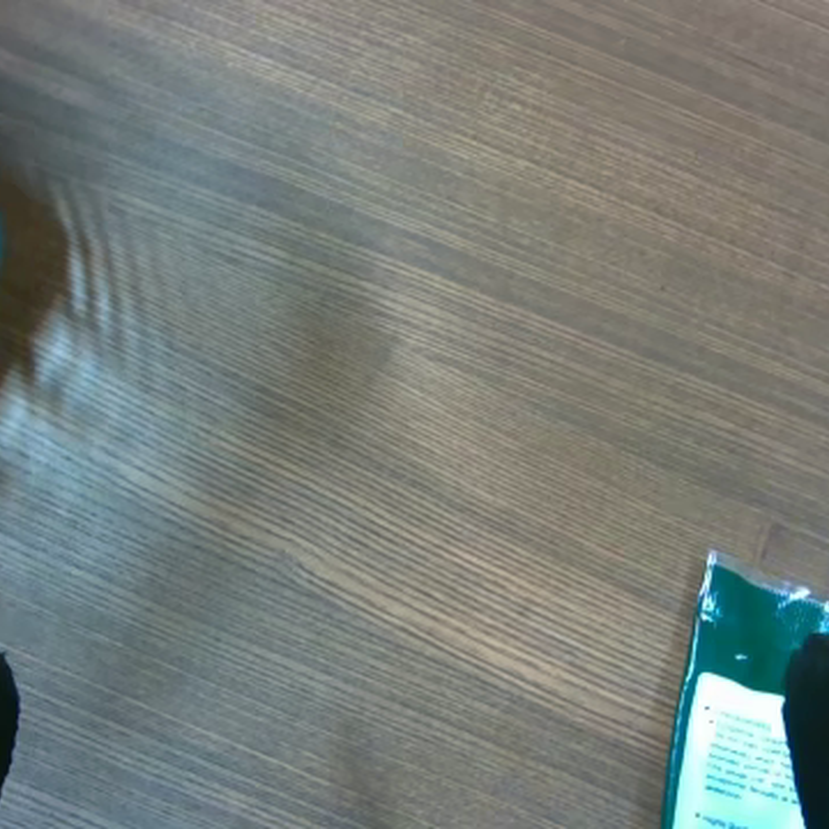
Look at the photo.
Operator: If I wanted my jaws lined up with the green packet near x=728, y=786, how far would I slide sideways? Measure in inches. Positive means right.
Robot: 4.5
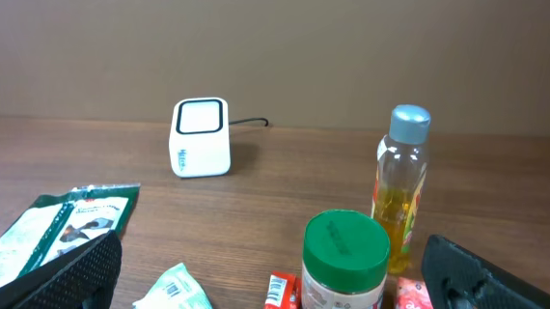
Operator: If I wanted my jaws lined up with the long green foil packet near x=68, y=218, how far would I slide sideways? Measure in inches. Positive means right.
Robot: -9.6
